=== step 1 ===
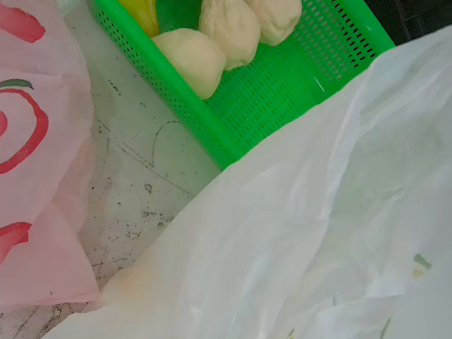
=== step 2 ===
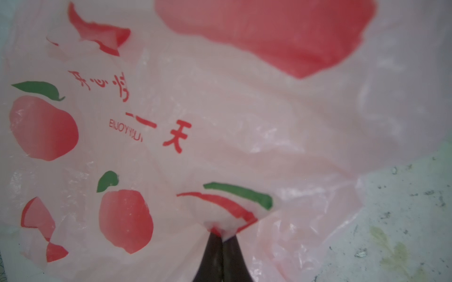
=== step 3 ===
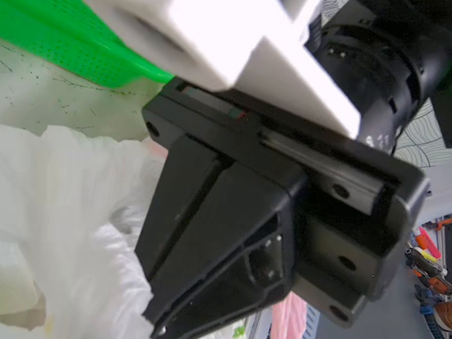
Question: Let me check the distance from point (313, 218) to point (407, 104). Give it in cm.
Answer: 6.4

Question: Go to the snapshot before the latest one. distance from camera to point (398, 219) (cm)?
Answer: 19.3

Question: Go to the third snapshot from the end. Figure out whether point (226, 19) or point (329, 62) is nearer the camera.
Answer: point (226, 19)

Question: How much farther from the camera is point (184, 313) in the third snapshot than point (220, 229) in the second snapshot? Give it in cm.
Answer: 5.6

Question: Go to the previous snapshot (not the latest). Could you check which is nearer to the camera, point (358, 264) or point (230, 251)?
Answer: point (230, 251)

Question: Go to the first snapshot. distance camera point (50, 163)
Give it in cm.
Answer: 28.7

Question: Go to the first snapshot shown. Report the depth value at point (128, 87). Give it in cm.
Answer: 41.8

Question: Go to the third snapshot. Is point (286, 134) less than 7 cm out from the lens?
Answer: Nope.

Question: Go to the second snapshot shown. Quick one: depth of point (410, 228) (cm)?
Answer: 19.1

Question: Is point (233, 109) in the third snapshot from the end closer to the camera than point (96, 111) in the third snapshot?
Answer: Nope.

